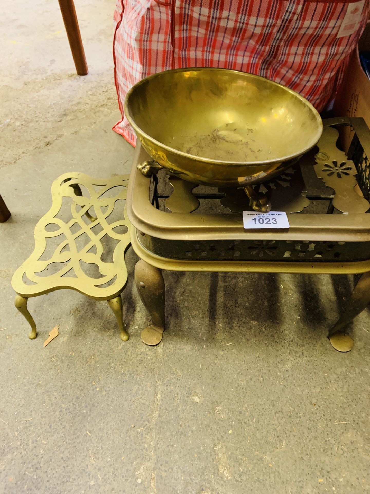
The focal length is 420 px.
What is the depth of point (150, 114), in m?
0.517
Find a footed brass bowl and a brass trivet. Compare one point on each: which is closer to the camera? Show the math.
Footed brass bowl: pixel (221, 124), depth ≈ 55.0 cm
Brass trivet: pixel (75, 251), depth ≈ 63.3 cm
Depths: 55.0 < 63.3
Closer: footed brass bowl
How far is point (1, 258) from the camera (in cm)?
73.7
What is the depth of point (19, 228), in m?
0.784
